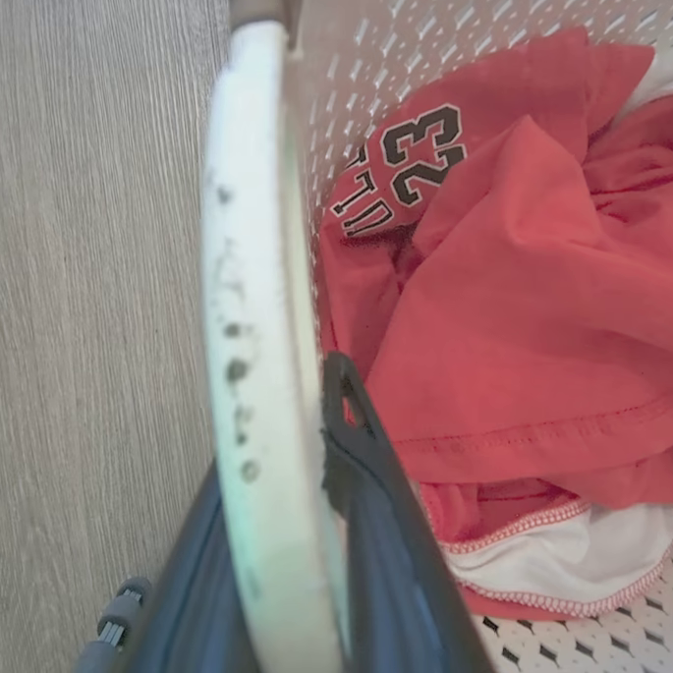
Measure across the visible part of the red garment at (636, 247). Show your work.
Physical size: about 16.5 cm
Endpoints: (627, 505), (644, 47)
Size in the image = sqrt((644 - 627)^2 + (505 - 47)^2) = 458 px
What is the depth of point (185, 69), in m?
0.38
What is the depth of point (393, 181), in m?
0.18
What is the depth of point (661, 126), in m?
0.18
